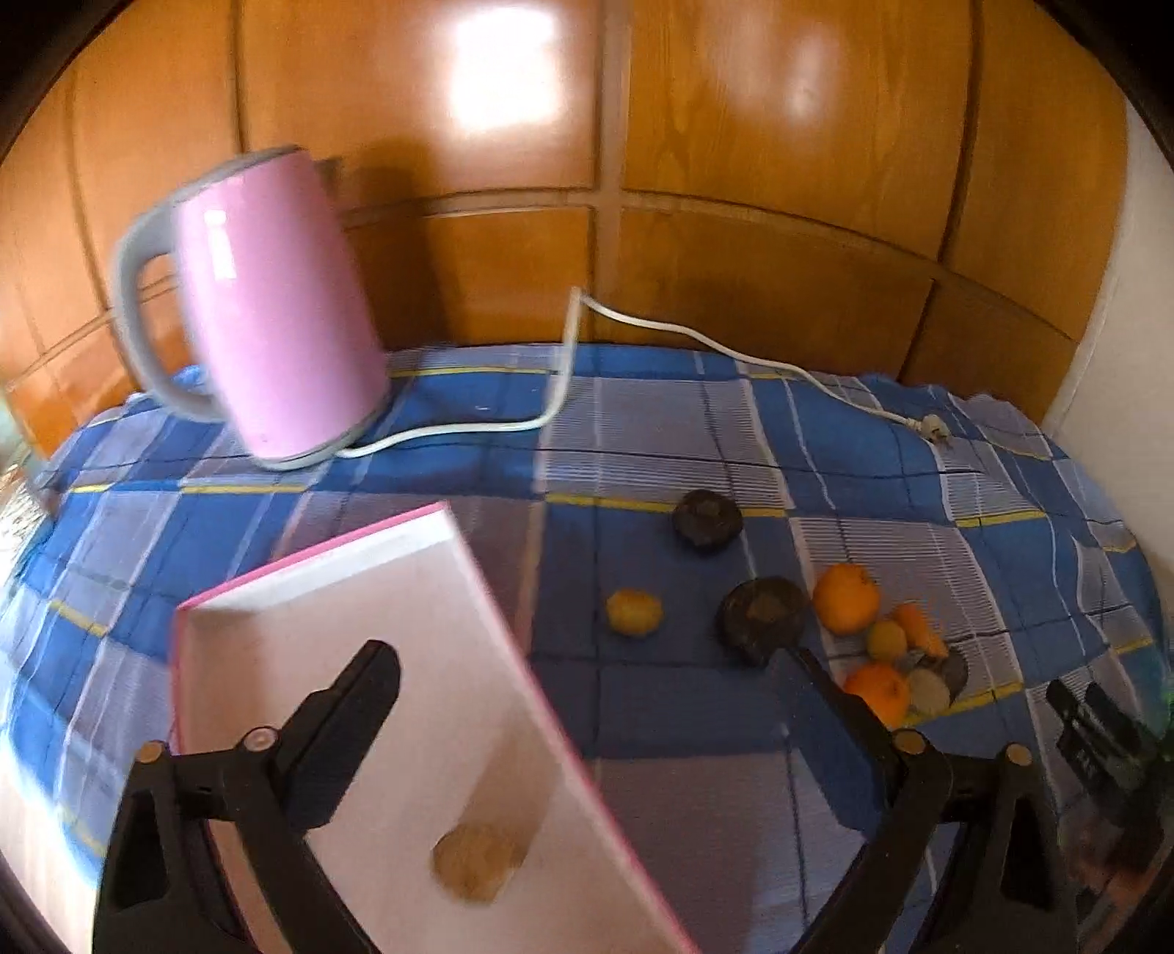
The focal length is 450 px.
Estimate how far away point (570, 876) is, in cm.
14.0
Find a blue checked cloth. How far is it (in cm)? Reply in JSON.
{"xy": [968, 498], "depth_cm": 29.4}
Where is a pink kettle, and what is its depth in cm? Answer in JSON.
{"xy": [271, 293], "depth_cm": 21.9}
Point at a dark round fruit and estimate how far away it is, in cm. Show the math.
Pixel: (706, 518)
Endpoints: (681, 498), (732, 539)
Size in the image = √((732 - 681)² + (539 - 498)²) = 65 px
True size ≈ 3.9 cm
Distance = focal length · true size / size in the image = 450 · 3.9 / 65 = 27.0 cm
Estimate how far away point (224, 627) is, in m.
0.20
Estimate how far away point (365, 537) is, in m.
0.23
